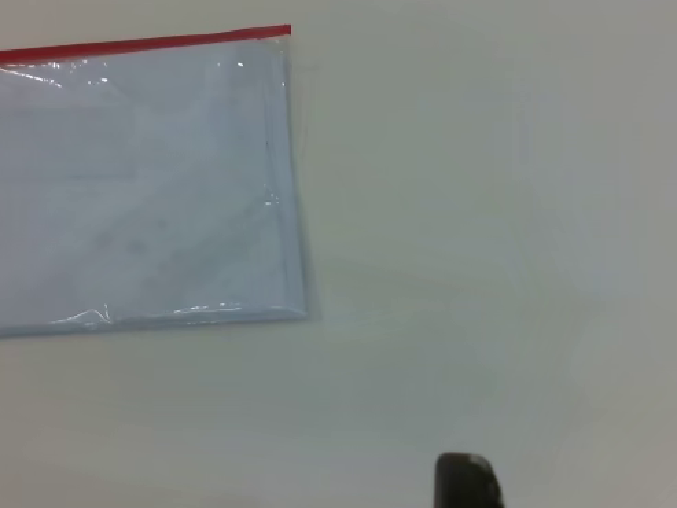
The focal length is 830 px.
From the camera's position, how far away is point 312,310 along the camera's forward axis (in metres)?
0.52

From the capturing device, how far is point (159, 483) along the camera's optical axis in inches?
17.97

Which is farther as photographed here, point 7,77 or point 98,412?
point 7,77

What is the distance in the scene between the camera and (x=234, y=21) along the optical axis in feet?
2.12

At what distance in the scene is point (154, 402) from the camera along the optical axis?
1.578 ft

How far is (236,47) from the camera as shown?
0.63 meters

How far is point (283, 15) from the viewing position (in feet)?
2.15

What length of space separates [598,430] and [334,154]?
0.25 meters

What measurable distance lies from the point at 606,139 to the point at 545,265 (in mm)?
123

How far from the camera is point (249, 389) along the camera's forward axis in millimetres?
490

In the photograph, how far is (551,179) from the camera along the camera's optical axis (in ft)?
1.94

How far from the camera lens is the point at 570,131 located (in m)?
0.62

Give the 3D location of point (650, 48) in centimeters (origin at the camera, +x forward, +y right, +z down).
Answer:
(66.8, 24.3, -16.0)

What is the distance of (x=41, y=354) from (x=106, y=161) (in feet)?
0.48

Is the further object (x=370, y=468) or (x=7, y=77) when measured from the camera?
(x=7, y=77)

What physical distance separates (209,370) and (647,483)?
26.1 cm

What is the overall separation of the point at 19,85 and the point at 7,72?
0.02 m

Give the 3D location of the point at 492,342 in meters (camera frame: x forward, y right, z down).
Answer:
(0.520, 0.096, 0.055)

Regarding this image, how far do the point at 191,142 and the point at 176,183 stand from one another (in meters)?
0.04

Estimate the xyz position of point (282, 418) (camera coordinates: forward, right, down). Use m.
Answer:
(0.483, -0.033, 0.096)
